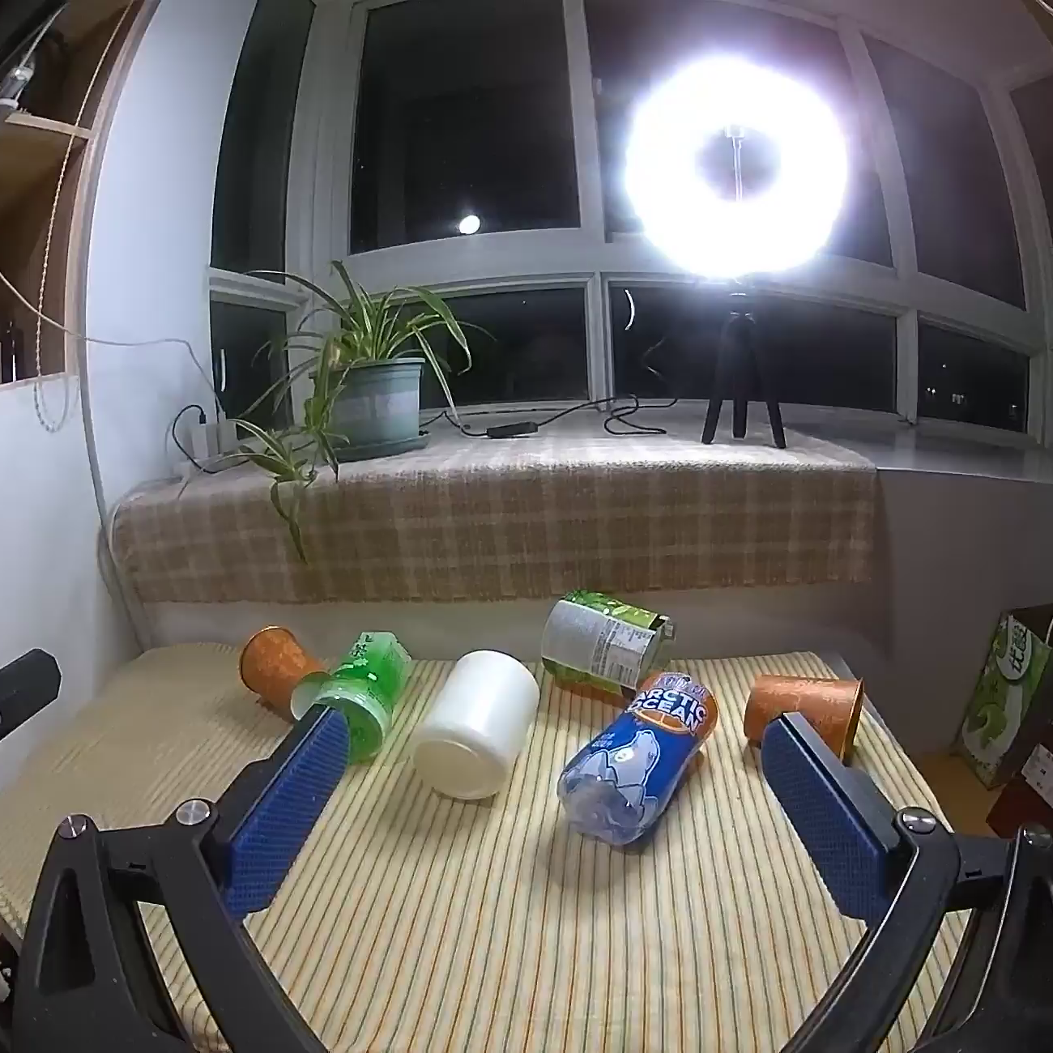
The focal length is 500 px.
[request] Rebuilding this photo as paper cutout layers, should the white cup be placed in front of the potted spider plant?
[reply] yes
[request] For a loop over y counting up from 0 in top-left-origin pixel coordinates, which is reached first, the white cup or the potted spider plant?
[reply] the potted spider plant
